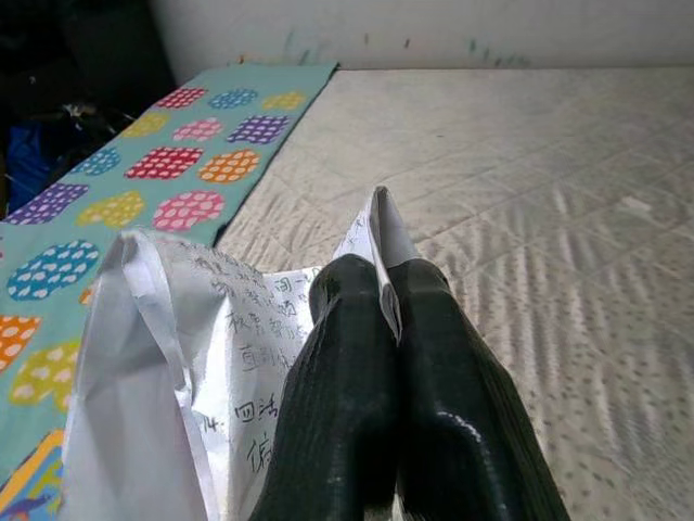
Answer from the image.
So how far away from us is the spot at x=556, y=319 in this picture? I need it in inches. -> 21.1
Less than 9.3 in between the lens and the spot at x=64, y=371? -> No
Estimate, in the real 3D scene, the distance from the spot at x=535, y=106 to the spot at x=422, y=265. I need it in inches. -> 41.3
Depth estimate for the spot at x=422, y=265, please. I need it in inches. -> 3.8
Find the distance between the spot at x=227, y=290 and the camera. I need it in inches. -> 4.0
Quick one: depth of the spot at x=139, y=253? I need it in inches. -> 3.7
